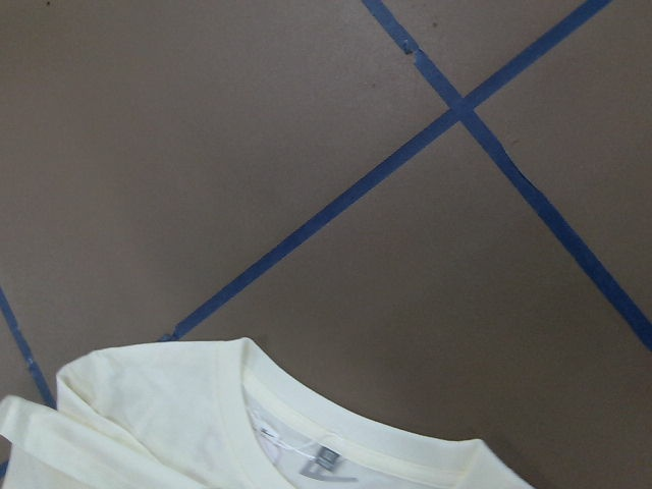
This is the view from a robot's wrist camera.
The spot at [561, 328] is how far from the spot at [469, 40]?
Options: 34.5 centimetres | 10.2 centimetres | 5.6 centimetres | 18.8 centimetres
Answer:
18.8 centimetres
The spot at [272, 164] or the spot at [561, 328], farther from camera?
Options: the spot at [272, 164] | the spot at [561, 328]
Answer:
the spot at [272, 164]
How much farther from the viewer is the spot at [217, 46] than the spot at [469, 40]?
Options: 6.2 centimetres | 3.2 centimetres
Answer:
6.2 centimetres
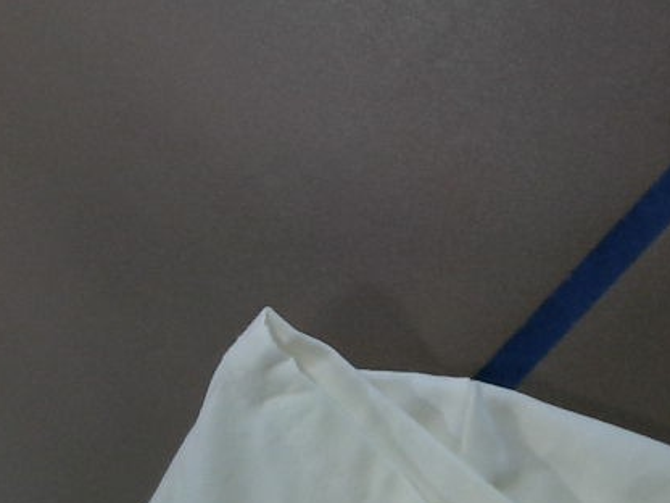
The spot at [495, 444] is how far from the spot at [529, 278]?
Options: 9.7 centimetres | 4.6 centimetres | 2.1 centimetres | 20.7 centimetres
Answer:
4.6 centimetres
The spot at [271, 123] or the spot at [665, 329], farther from camera?
Options: the spot at [271, 123] | the spot at [665, 329]
Answer:
the spot at [271, 123]
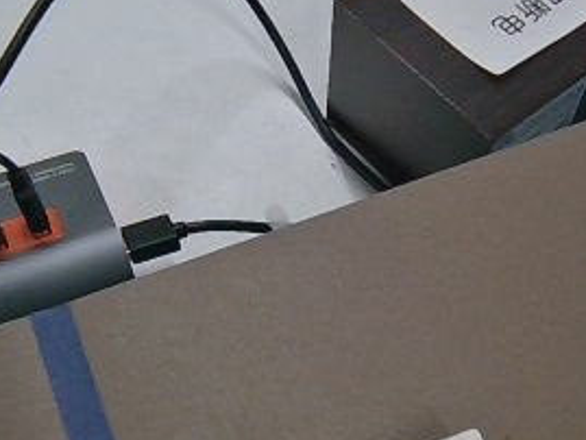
The spot at [545, 325] is how far from the spot at [179, 216]?
Options: 37.9 centimetres | 18.0 centimetres | 8.6 centimetres | 79.6 centimetres
Answer:
18.0 centimetres
The spot at [179, 216] or the spot at [88, 417], farther from camera?
Options: the spot at [88, 417] | the spot at [179, 216]
Answer:
the spot at [179, 216]
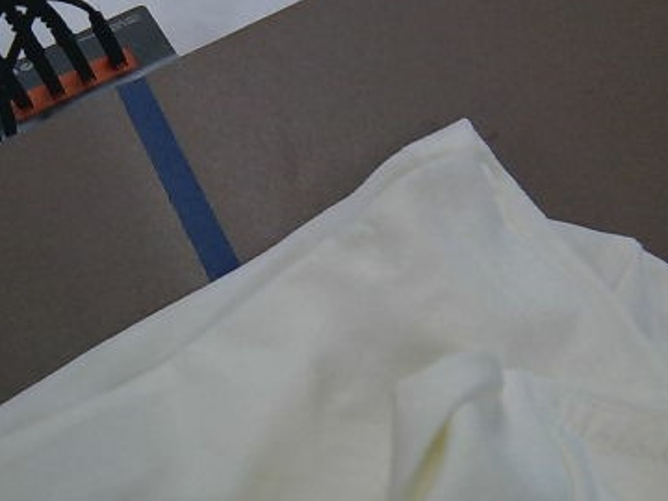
The spot at [362, 101] is how far from the spot at [138, 192]?
Options: 13.9 centimetres | 4.2 centimetres | 2.3 centimetres | 7.6 centimetres
Answer:
7.6 centimetres
The spot at [576, 282] or the spot at [138, 192], farther from camera?
Options: the spot at [576, 282] | the spot at [138, 192]
Answer:
the spot at [138, 192]
